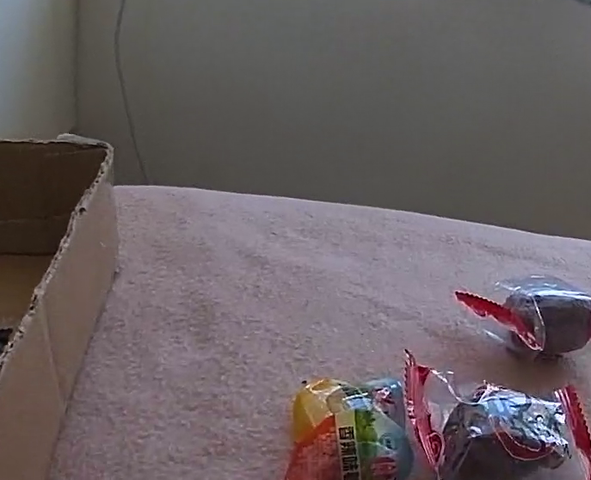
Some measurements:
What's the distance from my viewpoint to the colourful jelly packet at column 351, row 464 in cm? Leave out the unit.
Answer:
15.5
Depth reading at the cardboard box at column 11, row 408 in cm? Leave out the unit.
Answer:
12.3
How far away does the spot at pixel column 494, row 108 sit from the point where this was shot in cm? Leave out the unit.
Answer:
69.1
